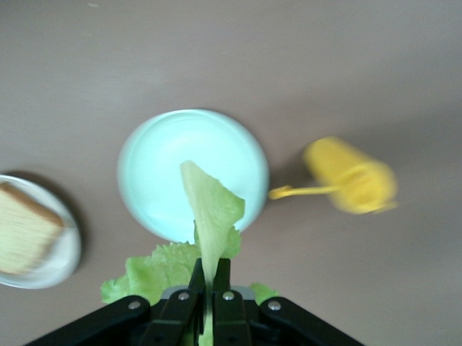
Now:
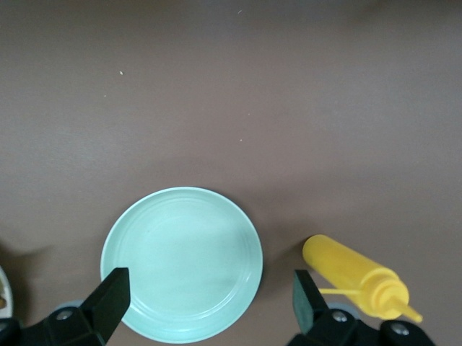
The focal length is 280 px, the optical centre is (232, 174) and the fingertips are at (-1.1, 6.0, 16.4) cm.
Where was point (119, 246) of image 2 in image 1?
[139, 171]
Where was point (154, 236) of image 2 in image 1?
[166, 159]
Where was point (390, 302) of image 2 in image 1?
[370, 194]
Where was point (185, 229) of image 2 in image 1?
[191, 149]
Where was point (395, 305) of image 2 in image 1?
[375, 197]
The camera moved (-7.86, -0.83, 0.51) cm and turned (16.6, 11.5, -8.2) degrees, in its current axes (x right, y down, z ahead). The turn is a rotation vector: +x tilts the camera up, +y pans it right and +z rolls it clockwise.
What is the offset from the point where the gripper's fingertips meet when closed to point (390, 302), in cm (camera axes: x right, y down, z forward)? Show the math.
Match in image 1: (370, 194)
Lens distortion: small
With the camera's turn undone = (370, 194) rotated by (-16.6, -11.5, 8.2) degrees = (303, 291)
Shift in x = 303 - 390 = -87 px
Pixels from centre = 303 - 232 = 71 px
Depth = (focal length * move right - pixels from centre * move ahead) / shift = (280 * (-7.86) - 71 * 0.51) / (-87) = (-2200.8 - 36.21) / (-87) = -2237.01 / (-87) = 25.7 cm
Right of the camera ~ 14.7 cm
Down from the camera ~ 11.9 cm
From the fingertips = (right, down, depth) - fingertips = (14.7, 11.9, 25.7) - (-1.1, 6.0, 16.4) = (15.8, 5.9, 9.3) cm
Would closing now pinch that exact spot? no
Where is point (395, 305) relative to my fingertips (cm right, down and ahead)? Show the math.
Match in image 1: (375, 197)
Lens distortion: small
With the camera's turn undone = (375, 197) rotated by (-16.6, -11.5, 8.2) degrees = (307, 295)
Shift in x = 307 - 395 = -88 px
Pixels from centre = 307 - 232 = 75 px
Depth = (focal length * move right - pixels from centre * move ahead) / shift = (280 * (-7.86) - 75 * 0.51) / (-88) = (-2200.8 - 38.25) / (-88) = -2239.05 / (-88) = 25.4 cm
Right of the camera ~ 14.9 cm
Down from the camera ~ 12.2 cm
From the fingertips = (right, down, depth) - fingertips = (14.9, 12.2, 25.4) - (-1.1, 6.0, 16.4) = (16.0, 6.2, 9.0) cm
Would closing now pinch that exact spot? no
